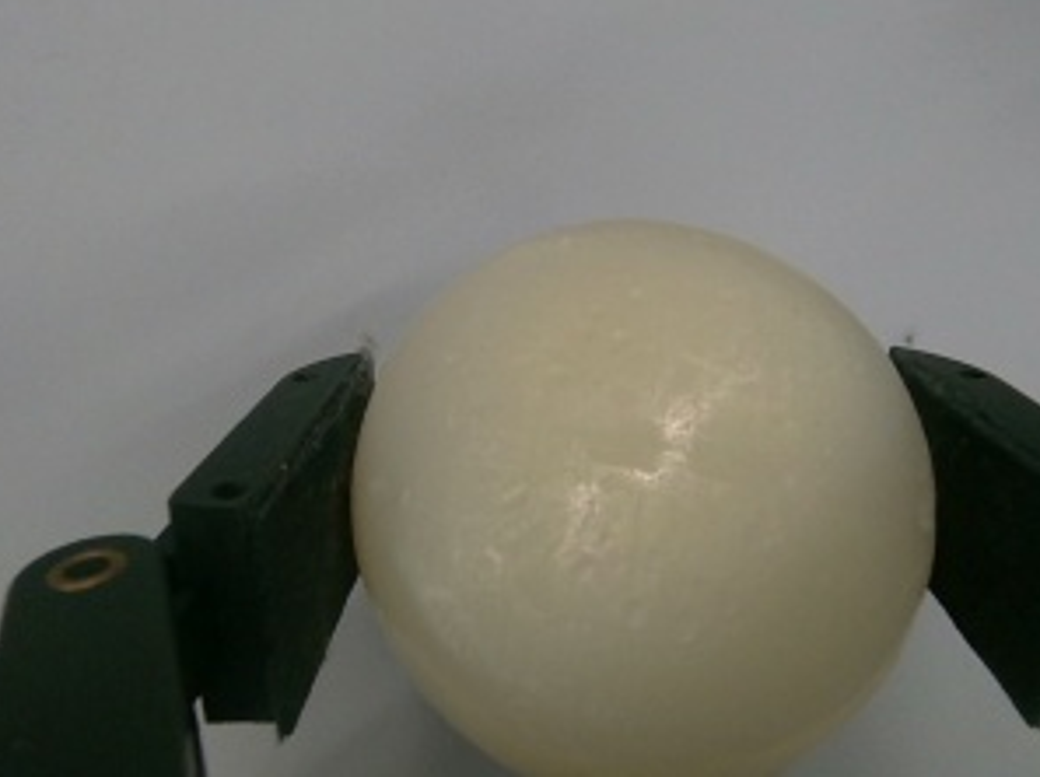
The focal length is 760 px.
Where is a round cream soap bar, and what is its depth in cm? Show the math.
Position in the image: (646, 463)
Endpoints: (355, 498), (933, 498)
Apparent size = 933 − 355 = 578 px
Real size ≈ 6.1 cm
Distance = focal length × real size ÷ apparent size = 760 × 6.1 ÷ 578 = 8.0 cm
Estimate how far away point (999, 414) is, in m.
0.079
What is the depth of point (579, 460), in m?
0.074
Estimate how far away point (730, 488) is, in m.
0.072
